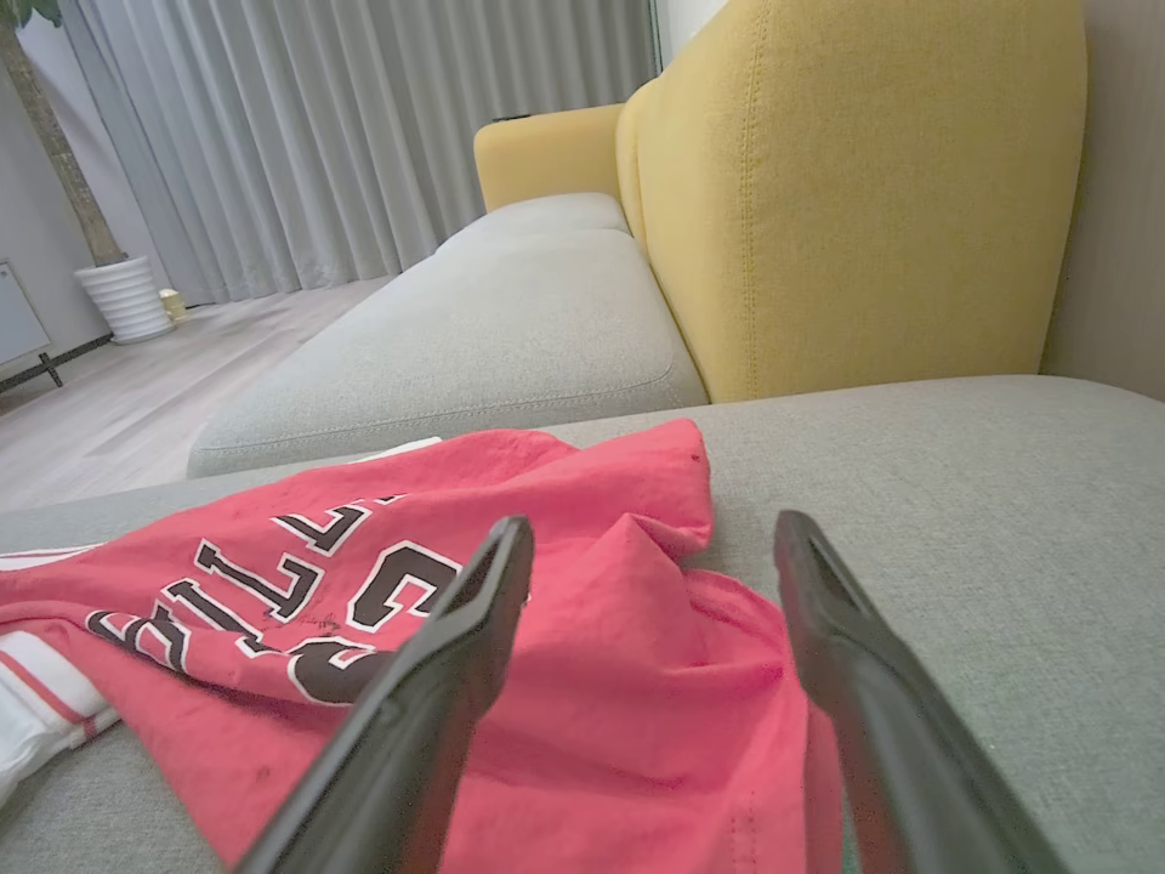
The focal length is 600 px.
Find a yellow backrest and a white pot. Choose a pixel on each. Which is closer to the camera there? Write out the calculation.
Yellow backrest: pixel (852, 131), depth ≈ 44.8 cm
White pot: pixel (118, 287), depth ≈ 278.9 cm
Comparison: 44.8 < 278.9
Closer to the camera: yellow backrest
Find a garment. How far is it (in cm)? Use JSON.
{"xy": [183, 608], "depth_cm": 24.5}
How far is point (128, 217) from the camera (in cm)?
316.6
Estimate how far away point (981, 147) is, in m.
0.454
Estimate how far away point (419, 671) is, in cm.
7.7
